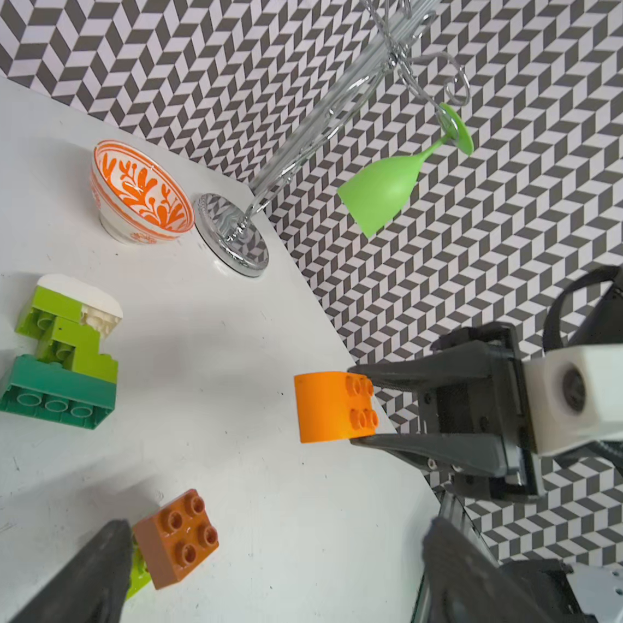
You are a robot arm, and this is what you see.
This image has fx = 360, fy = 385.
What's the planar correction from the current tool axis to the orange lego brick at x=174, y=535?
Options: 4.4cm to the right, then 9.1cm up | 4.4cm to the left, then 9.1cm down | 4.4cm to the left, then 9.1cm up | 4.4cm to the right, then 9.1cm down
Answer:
4.4cm to the left, then 9.1cm down
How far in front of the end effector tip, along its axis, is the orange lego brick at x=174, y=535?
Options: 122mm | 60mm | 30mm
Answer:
60mm
